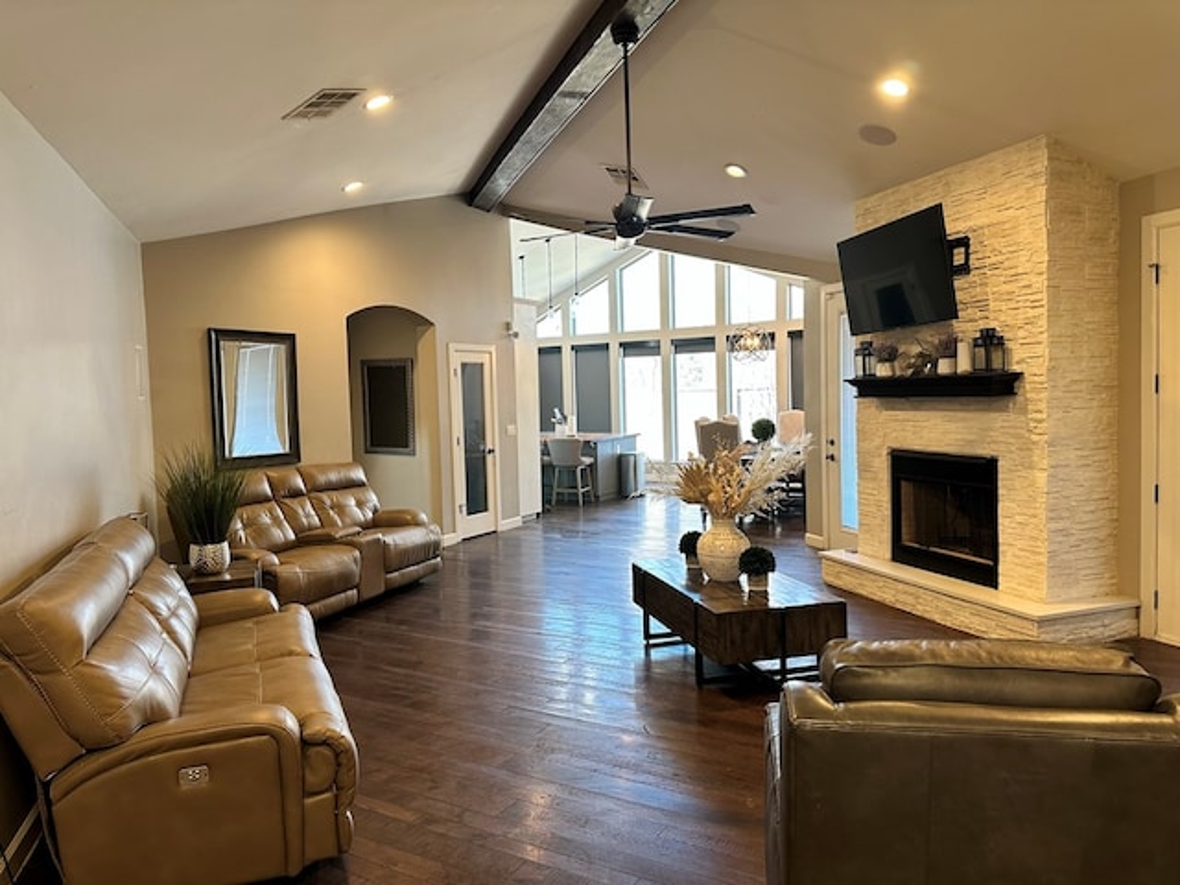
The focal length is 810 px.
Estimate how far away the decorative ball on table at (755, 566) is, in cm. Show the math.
Edges: (758, 545), (758, 592)
Physical size ≈ 24.0 cm
Apparent size = 592 − 545 = 47 px
Depth = focal length × physical size ÷ apparent size = 810 × 24.0 ÷ 47 = 413.6 cm
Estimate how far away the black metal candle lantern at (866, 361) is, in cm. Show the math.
Edges: (865, 340), (864, 377)
Physical size ≈ 26.4 cm
Apparent size = √((865 − 864)² + (377 − 340)²) = 37 px
Depth = focal length × physical size ÷ apparent size = 810 × 26.4 ÷ 37 = 577.9 cm
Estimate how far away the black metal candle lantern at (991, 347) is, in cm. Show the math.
Edges: (989, 327), (989, 372)
Physical size ≈ 26.1 cm
Apparent size = 372 − 327 = 45 px
Depth = focal length × physical size ÷ apparent size = 810 × 26.1 ÷ 45 = 469.8 cm
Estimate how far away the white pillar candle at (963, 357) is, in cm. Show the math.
Edges: (961, 337), (962, 373)
Physical size ≈ 21.6 cm
Apparent size = √((962 − 961)² + (373 − 337)²) = 36 px
Depth = focal length × physical size ÷ apparent size = 810 × 21.6 ÷ 36 = 486.0 cm
